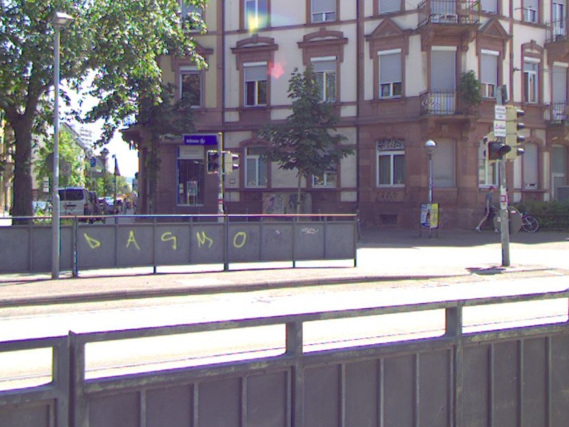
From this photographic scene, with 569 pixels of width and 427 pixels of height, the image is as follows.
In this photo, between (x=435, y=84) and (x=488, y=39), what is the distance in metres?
3.32

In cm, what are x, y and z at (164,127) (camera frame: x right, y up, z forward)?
(-584, 398, 3389)

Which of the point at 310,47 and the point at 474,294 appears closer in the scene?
the point at 474,294

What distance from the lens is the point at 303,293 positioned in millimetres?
10399

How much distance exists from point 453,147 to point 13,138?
60.6ft

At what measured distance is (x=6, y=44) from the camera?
63.4 ft

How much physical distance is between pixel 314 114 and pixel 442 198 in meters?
6.70

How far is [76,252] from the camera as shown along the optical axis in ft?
38.0

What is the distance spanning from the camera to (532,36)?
3335 cm

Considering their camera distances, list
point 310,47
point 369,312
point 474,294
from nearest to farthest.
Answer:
1. point 369,312
2. point 474,294
3. point 310,47

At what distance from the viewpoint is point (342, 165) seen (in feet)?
106

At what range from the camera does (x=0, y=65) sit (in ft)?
65.2

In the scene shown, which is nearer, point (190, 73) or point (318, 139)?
point (318, 139)

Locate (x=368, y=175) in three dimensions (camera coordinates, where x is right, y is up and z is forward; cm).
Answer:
(369, 163, 3169)

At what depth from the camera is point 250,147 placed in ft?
113

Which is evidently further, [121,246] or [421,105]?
[421,105]

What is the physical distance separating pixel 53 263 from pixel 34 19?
11.9 m

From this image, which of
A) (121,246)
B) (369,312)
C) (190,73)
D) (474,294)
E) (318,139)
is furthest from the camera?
(190,73)

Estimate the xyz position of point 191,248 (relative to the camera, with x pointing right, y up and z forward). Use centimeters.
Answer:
(-169, -61, 1276)

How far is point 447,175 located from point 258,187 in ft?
27.8

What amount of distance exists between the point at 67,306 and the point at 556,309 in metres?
6.32

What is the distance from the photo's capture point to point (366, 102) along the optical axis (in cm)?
3166

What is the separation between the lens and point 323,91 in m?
33.2
